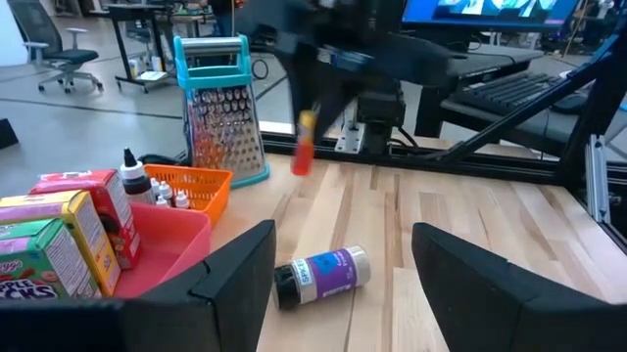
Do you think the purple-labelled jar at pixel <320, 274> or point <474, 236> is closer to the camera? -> The purple-labelled jar at pixel <320, 274> is closest.
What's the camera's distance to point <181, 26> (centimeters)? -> 421.6 centimeters or so.
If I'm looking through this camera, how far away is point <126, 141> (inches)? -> Point <126, 141> sits about 105.6 inches away.
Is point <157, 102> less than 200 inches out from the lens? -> Yep
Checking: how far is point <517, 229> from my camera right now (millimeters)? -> 484 millimeters from the camera.
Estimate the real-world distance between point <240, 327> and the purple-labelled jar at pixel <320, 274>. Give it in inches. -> It's about 11.0 inches.
